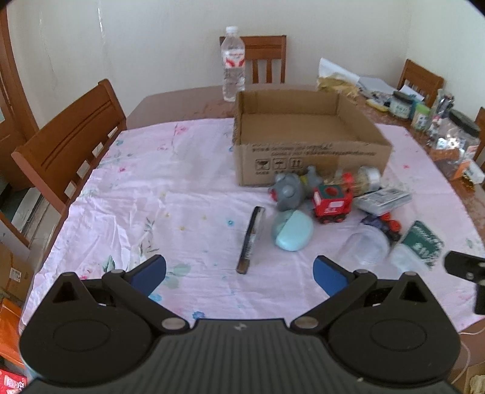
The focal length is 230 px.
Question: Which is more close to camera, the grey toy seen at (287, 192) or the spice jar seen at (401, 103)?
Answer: grey toy

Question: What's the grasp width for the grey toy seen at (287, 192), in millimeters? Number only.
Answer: 46

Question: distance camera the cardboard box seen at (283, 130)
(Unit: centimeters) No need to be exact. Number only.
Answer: 44

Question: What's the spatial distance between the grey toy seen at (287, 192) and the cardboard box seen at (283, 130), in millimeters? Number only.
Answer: 204

